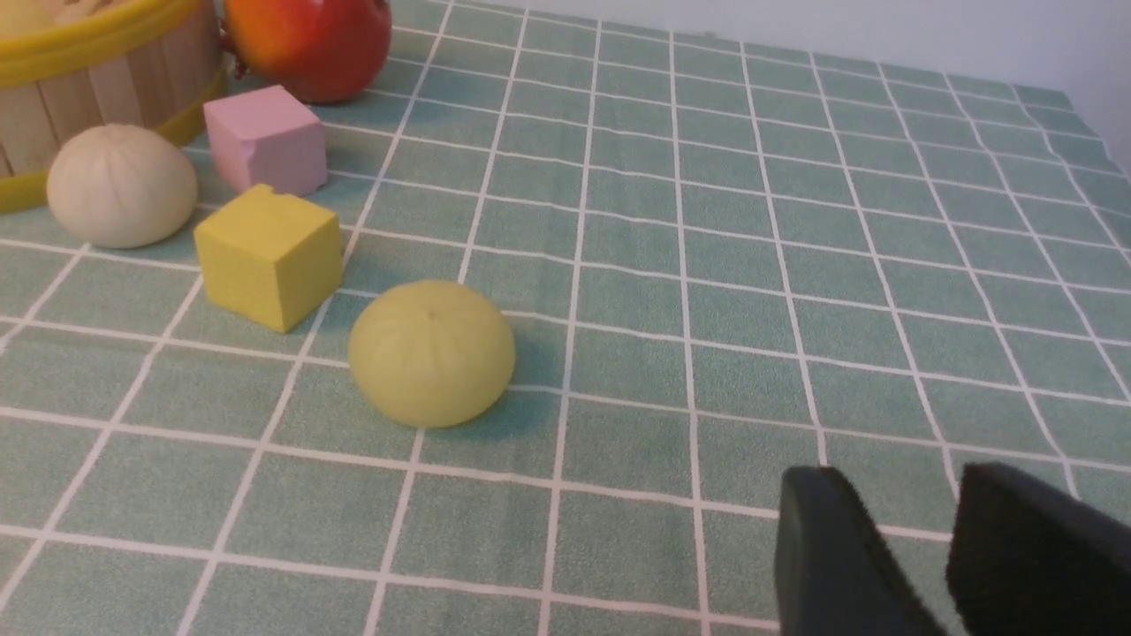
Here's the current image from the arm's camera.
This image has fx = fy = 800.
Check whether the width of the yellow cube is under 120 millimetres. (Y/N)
Y
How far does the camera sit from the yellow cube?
282 millimetres
